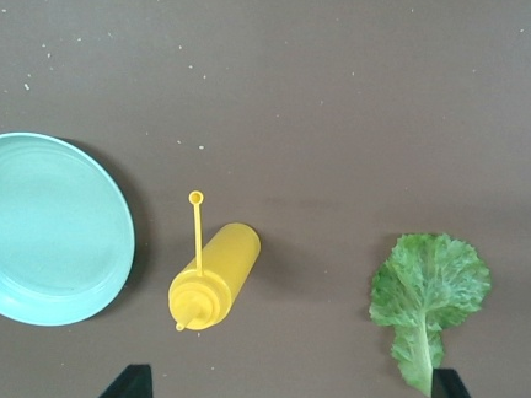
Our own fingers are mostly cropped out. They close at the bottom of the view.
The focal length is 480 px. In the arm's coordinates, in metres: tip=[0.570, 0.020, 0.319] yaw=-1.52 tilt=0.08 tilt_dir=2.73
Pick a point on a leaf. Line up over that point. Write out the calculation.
Leaf: at (427, 291)
Going straight down, the gripper lands at: (325, 205)
Offset right in the picture ≈ 0.101 m
Offset up in the picture ≈ -0.084 m
Picture right, in the arm's axes = (cos(yaw), sin(yaw)) = (cos(-1.52), sin(-1.52)) = (0.051, -0.999)
Picture up, in the arm's axes = (-sin(yaw), cos(yaw)) = (0.999, 0.051)
Move = offset right * picture right + offset up * picture up = 0.101 * (0.051, -0.999) + (-0.084) * (0.999, 0.051) = (-0.079, -0.105) m
New position = tip + move = (0.570, 0.020) + (-0.079, -0.105) = (0.491, -0.085) m
Distance to move = sqrt((-0.079)^2 + (-0.105)^2) = 0.131 m
Already lined up (within 0.02 m)? 0.131 >= 0.02, so no
